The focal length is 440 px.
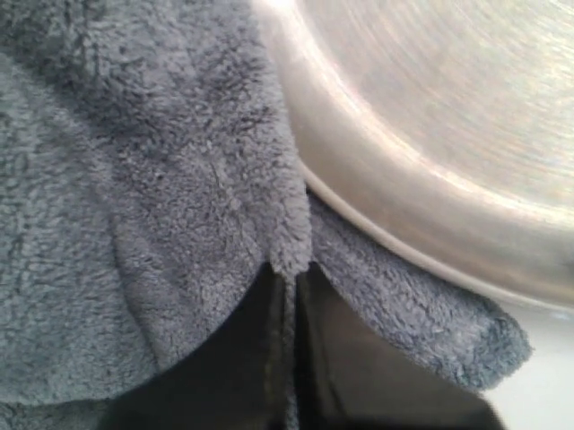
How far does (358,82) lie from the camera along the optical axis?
0.371 feet

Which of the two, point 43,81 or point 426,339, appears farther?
point 426,339

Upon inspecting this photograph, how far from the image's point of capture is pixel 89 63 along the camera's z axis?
0.314 ft

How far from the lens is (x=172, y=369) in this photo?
0.066 m

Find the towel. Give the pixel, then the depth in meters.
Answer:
(160, 179), 0.112 meters

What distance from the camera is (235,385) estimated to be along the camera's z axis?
6.0 centimetres

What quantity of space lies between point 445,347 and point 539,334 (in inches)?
1.19

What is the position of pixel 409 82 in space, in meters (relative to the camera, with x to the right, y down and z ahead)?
(0.032, -0.029, 0.115)

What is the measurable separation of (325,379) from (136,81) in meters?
0.074

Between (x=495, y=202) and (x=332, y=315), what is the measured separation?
5.9cm

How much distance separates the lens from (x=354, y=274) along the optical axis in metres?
0.123

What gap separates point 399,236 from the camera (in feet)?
0.370

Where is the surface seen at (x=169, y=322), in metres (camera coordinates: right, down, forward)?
(-0.031, 0.034, 0.119)

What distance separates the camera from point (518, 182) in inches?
4.59

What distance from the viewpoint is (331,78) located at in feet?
0.366

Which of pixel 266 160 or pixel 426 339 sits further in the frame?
pixel 426 339

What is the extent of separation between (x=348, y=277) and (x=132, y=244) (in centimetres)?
5.8
